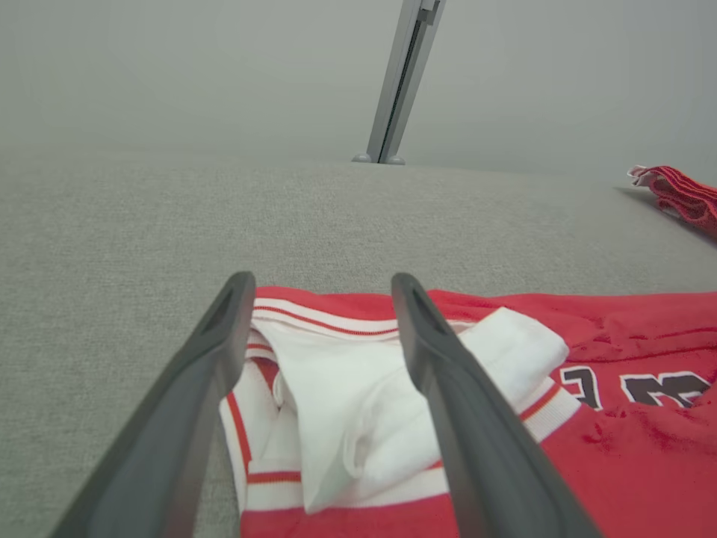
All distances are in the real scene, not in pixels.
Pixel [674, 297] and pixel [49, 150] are 54.9 centimetres apart.
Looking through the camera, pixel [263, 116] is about 62.7 centimetres away.
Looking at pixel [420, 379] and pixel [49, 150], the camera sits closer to pixel [420, 379].
